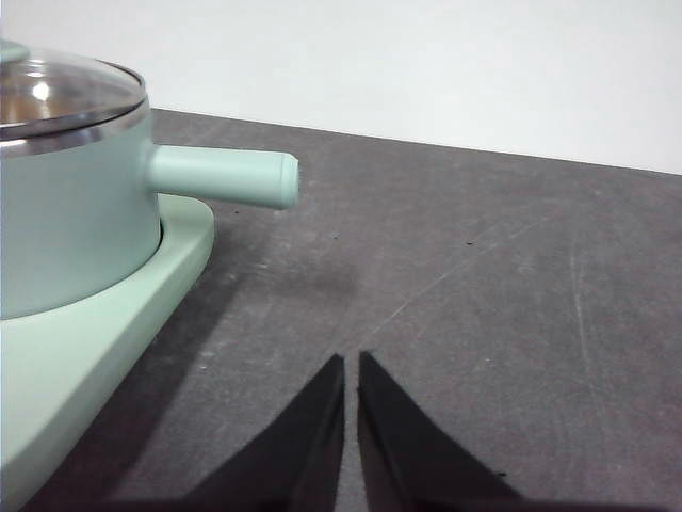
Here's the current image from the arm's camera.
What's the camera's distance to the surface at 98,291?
Roughly 25.7 cm from the viewpoint.

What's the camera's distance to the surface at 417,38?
Roughly 65.9 cm from the viewpoint.

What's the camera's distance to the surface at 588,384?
Roughly 31.4 cm from the viewpoint.

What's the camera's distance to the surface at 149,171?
Roughly 26.1 cm from the viewpoint.

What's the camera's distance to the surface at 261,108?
Roughly 73.4 cm from the viewpoint.

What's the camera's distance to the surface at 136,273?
Roughly 27.4 cm from the viewpoint.

